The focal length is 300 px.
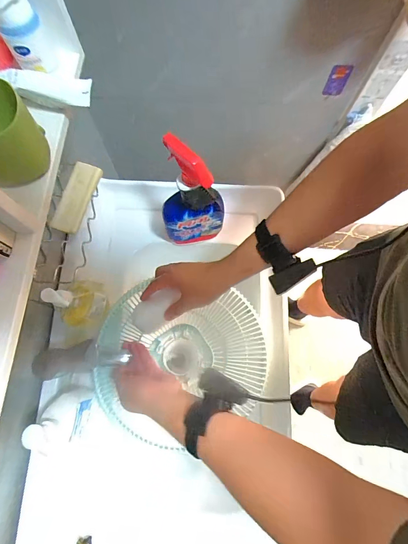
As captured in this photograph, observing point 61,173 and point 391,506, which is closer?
point 391,506

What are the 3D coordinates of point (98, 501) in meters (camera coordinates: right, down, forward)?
(-0.204, 0.444, 0.604)

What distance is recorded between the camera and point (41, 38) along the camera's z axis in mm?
356

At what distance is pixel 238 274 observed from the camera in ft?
1.501

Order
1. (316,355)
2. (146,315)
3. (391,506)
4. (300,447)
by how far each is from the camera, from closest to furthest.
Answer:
(391,506) < (300,447) < (146,315) < (316,355)

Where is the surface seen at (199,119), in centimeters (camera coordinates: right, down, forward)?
(-1.1, -39.3, 77.5)

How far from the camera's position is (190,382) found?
583 mm

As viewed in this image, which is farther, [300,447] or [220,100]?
[220,100]

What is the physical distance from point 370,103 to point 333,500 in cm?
71.7

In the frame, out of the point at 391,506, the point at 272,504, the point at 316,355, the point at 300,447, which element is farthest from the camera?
the point at 316,355

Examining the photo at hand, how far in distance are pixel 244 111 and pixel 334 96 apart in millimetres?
205

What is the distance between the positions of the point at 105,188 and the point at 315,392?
97.2cm

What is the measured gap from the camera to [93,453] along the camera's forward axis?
0.647 meters

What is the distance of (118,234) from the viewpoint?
71.0 centimetres

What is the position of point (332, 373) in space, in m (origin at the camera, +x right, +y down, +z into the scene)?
(0.490, 0.386, 1.163)

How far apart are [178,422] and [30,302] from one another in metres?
0.334

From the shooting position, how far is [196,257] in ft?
2.393

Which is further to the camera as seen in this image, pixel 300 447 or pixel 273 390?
pixel 273 390

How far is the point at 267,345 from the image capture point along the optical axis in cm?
59.2

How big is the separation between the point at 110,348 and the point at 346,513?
0.434m

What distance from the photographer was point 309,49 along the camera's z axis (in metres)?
0.562

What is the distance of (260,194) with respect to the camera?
721 millimetres

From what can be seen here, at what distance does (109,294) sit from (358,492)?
55.9 centimetres
